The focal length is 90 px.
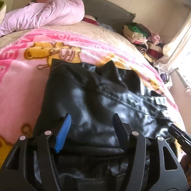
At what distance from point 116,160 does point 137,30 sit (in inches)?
71.45

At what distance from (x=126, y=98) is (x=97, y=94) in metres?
0.078

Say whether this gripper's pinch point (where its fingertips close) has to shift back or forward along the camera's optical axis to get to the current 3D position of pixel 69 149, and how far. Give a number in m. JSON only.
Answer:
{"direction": "back", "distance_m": 0.027}

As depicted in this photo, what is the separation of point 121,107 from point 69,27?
2.643 ft

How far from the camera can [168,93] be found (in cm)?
53.6

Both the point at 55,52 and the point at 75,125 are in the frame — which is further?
the point at 55,52

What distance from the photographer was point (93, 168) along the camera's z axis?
0.381 ft

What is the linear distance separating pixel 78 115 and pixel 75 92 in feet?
0.135

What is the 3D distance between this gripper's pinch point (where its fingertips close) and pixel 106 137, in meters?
0.044

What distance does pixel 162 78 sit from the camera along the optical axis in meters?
1.280

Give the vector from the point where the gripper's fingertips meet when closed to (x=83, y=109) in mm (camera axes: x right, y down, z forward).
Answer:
(-13, -9, 12)

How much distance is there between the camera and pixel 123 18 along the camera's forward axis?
4.267 ft

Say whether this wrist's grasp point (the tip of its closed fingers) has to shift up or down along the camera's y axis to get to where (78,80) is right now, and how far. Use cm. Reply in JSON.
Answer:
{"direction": "up", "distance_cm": 6.1}

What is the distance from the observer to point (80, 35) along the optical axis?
0.476 m

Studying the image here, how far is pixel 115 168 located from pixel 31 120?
0.573 ft

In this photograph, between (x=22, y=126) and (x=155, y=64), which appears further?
(x=155, y=64)

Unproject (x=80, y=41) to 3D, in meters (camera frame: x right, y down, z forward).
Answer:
(-0.076, -0.281, 0.409)

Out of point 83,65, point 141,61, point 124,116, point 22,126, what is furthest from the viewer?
point 141,61

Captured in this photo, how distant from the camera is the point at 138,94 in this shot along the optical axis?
27.8 centimetres

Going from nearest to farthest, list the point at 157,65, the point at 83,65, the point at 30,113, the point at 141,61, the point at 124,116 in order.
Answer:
1. the point at 30,113
2. the point at 124,116
3. the point at 83,65
4. the point at 141,61
5. the point at 157,65

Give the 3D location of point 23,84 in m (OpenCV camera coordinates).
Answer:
(-0.158, -0.023, 0.152)

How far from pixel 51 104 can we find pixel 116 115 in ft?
0.317

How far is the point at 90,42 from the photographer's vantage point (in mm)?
448

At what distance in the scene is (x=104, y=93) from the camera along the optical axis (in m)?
0.177

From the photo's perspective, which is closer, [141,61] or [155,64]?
[141,61]

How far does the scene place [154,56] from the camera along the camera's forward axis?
142.0cm

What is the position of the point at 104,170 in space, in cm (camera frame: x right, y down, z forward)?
(1.7, 13.1, 11.8)
